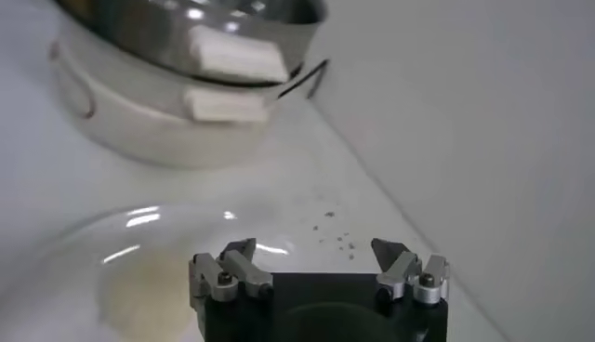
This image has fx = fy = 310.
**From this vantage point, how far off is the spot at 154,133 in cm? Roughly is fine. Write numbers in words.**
Thirty-two centimetres

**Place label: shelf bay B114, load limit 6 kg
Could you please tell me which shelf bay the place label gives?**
B114

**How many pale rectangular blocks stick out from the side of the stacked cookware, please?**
Two

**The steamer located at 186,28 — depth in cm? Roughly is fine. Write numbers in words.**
Twenty-seven centimetres

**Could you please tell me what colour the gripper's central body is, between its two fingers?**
Black

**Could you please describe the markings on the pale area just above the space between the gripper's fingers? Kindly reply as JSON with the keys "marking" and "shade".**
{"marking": "small scattered specks", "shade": "dark"}

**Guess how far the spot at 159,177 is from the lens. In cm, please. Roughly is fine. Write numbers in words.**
Thirty-five centimetres

